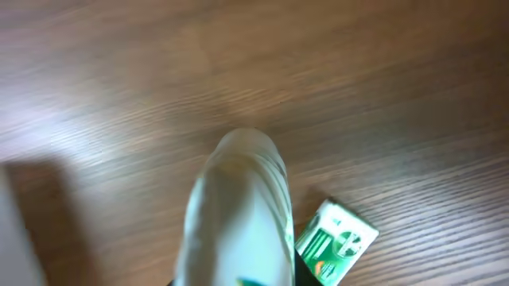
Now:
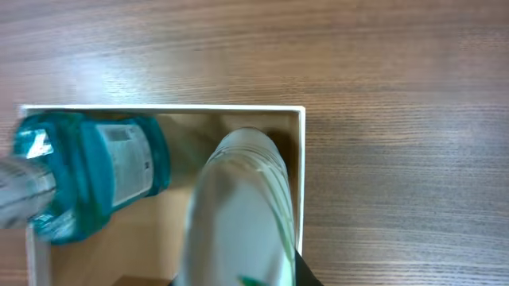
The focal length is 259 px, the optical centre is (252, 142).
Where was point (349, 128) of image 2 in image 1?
[46, 163]
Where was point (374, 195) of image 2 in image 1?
[91, 215]
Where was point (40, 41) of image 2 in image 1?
out of view
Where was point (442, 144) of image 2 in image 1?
[130, 153]
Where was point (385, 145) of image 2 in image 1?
[82, 169]
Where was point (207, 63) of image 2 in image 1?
out of view
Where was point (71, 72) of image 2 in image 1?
out of view
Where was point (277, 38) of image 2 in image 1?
out of view
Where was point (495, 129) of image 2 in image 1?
[168, 125]
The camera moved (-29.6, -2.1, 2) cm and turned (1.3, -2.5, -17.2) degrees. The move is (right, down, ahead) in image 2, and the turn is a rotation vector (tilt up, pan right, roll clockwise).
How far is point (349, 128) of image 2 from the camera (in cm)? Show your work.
In image 1: (46, 163)
Lens distortion: small
Corrected for the turn = (46, 163) rotated by (-1.3, 2.5, 17.2) degrees = (66, 110)
Shift in x = 66 − 349 = -283 px
Pixels from centre = 66 − 252 = -186 px
Depth = (focal length × move right − pixels from centre × move ahead) / shift = (259 × (-29.6) − (-186) × 2) / (-283) = (-7666.4 − (-372)) / (-283) = -7294.4 / (-283) = 25.8 cm
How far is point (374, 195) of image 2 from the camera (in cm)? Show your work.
In image 1: (91, 215)
Lens distortion: small
Corrected for the turn = (91, 215) rotated by (-1.3, 2.5, 17.2) degrees = (91, 171)
Shift in x = 91 − 374 = -283 px
Pixels from centre = 91 − 252 = -161 px
Depth = (focal length × move right − pixels from centre × move ahead) / shift = (259 × (-29.6) − (-161) × 2) / (-283) = (-7666.4 − (-322)) / (-283) = -7344.4 / (-283) = 26.0 cm
